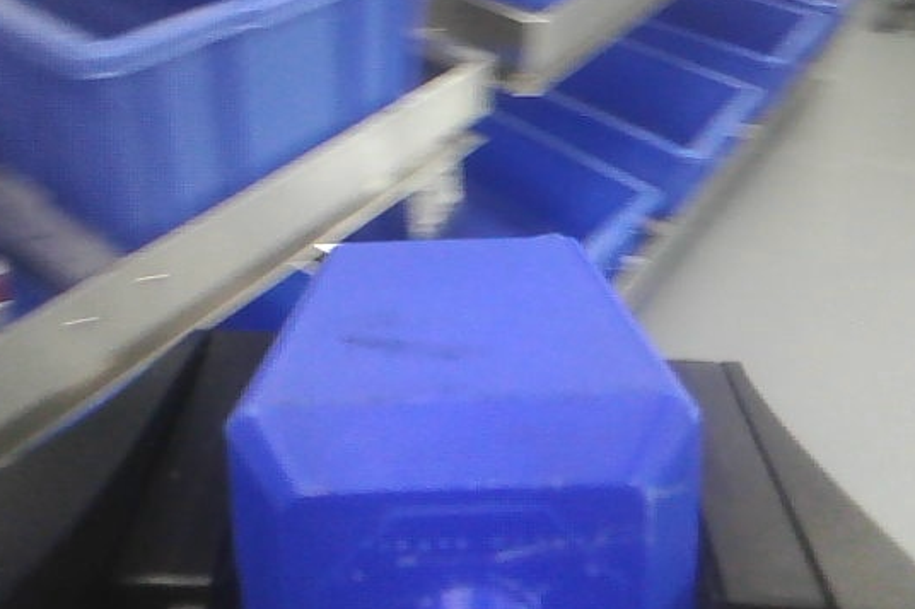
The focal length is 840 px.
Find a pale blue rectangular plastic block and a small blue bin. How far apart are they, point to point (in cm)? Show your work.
Pale blue rectangular plastic block: at (465, 437), depth ≈ 7.8 cm
Small blue bin: at (530, 186), depth ≈ 141.8 cm
Gap in the image plane ≈ 15.9 cm
Depth gap = 141.8 - 7.8 = 134.0 cm
Distance = √(gap in the image plane² + depth gap²) = √(15.9² + 134.0²) = 134.9 cm
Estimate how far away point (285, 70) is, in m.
0.692
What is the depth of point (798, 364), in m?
1.578
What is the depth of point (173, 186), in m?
0.643
